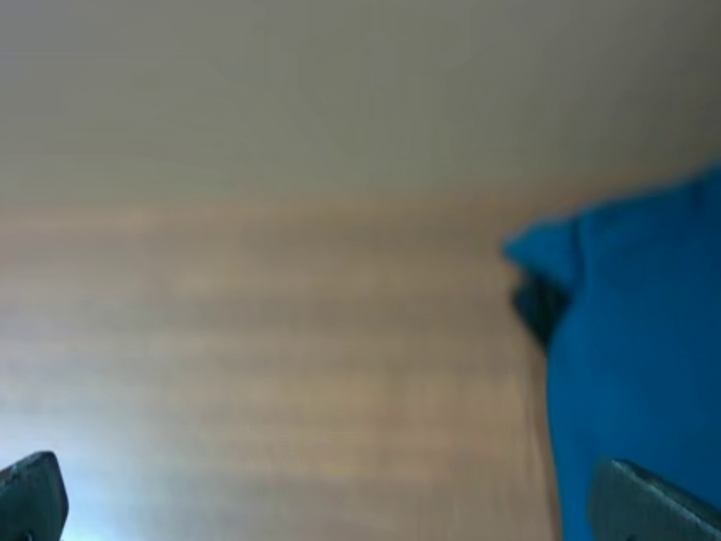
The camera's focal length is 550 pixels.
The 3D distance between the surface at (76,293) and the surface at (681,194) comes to 668 mm.
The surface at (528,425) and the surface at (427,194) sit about 339 mm from each other.
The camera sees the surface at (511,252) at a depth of 567 mm.
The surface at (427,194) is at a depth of 678 mm.
